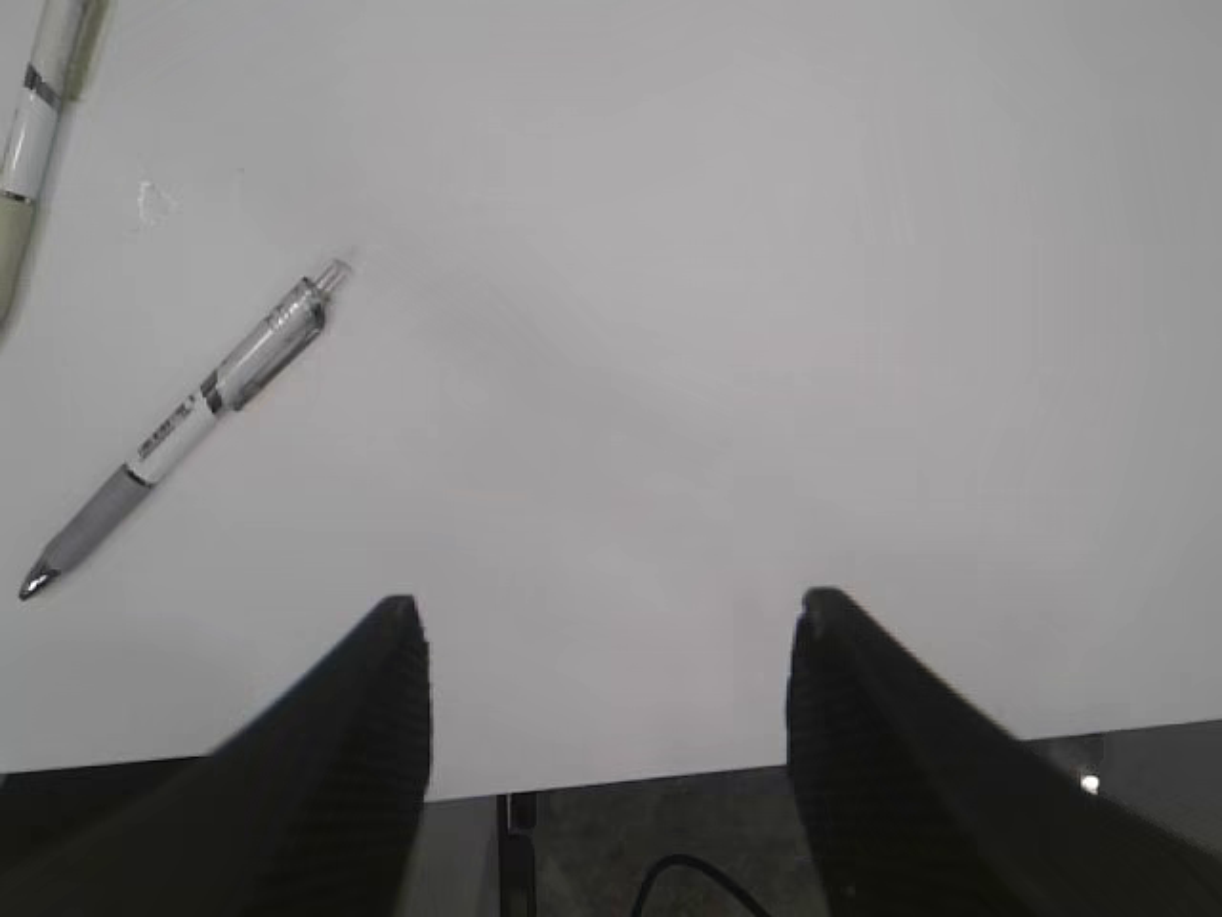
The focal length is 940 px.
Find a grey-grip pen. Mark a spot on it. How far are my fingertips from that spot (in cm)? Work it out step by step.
Where the fingertips would meet: at (605, 619), depth ~ 12.1 cm
Grey-grip pen: at (176, 438), depth ~ 30.7 cm
Forward = object depth - fingertip depth = 30.7 - 12.1 = 18.6 cm
Right of the fingertips ~ -14.2 cm
Down from the fingertips ~ -2.0 cm
Straight-line distance = sqrt(forward**2 + right**2 + down**2) = sqrt(18.6**2 + (-14.2)**2 + (-2.0)**2) = 23.5 cm
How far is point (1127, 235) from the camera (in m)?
0.347
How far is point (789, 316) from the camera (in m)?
0.336
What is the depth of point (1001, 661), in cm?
35.4
